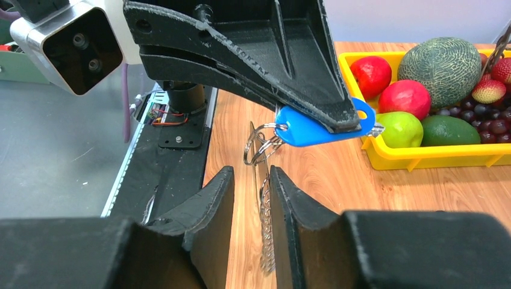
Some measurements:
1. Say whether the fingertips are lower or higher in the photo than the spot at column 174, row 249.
higher
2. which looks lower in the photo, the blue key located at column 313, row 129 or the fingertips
the fingertips
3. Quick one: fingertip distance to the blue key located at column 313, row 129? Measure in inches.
2.0 in
